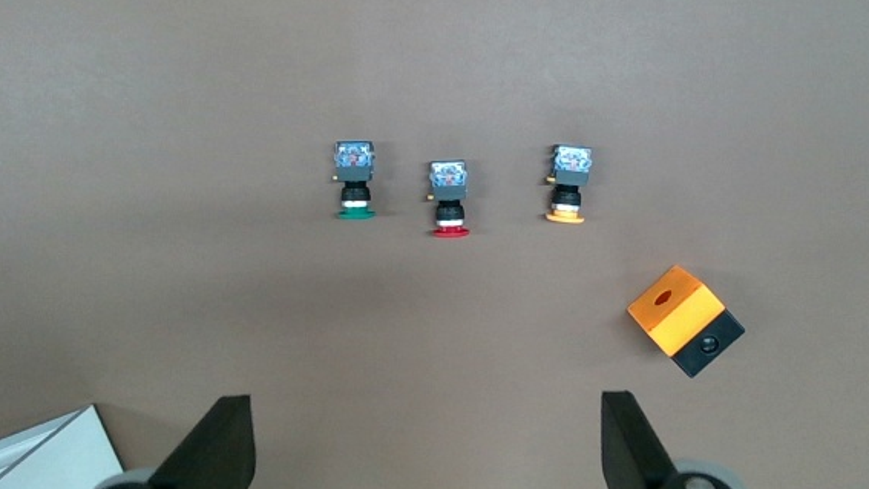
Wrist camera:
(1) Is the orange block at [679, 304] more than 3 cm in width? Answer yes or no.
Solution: Yes
